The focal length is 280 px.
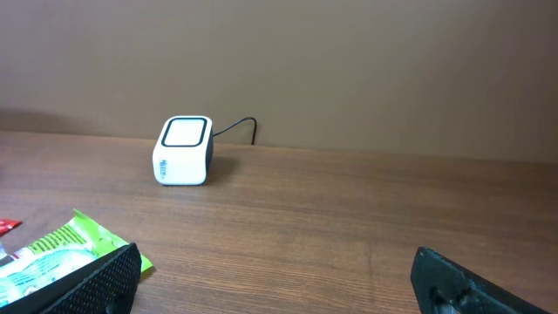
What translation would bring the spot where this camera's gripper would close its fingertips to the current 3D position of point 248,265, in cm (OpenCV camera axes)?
(-3.2, 9.3, 23.4)

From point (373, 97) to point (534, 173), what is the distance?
33.5cm

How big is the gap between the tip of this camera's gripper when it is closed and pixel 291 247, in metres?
0.274

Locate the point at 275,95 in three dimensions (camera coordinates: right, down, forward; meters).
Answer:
(-0.003, -0.127, 0.594)

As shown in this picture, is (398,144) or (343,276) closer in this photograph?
(343,276)

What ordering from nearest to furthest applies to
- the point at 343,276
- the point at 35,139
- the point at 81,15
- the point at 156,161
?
the point at 343,276, the point at 156,161, the point at 81,15, the point at 35,139

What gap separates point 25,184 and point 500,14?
34.13 inches

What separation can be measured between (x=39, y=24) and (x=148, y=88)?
0.257m

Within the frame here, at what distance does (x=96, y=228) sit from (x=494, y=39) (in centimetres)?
68.8

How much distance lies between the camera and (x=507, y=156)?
581mm

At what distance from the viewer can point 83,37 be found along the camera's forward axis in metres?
0.595

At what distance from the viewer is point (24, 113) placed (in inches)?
27.70

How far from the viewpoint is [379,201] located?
0.451 metres

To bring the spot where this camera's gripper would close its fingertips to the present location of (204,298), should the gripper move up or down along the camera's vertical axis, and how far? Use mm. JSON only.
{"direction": "down", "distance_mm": 111}

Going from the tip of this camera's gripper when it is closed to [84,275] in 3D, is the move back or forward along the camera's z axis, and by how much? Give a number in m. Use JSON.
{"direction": "back", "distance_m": 0.025}

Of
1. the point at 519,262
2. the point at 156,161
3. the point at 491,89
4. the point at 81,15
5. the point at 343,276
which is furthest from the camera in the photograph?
the point at 81,15

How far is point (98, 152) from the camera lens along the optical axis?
0.608m

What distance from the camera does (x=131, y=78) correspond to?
62.2 centimetres

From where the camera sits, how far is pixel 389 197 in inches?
18.06

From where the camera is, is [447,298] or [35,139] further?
[35,139]

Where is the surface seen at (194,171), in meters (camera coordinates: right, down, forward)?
(-0.137, 0.026, 0.476)

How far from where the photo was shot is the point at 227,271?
1.051 feet

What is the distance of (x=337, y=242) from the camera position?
36.5 cm

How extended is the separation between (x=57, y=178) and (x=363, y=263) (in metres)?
0.536

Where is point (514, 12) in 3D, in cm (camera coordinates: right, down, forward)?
(40.1, -24.1, 47.1)

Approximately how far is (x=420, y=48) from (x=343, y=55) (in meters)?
0.138

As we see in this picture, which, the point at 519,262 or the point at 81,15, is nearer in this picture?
the point at 519,262
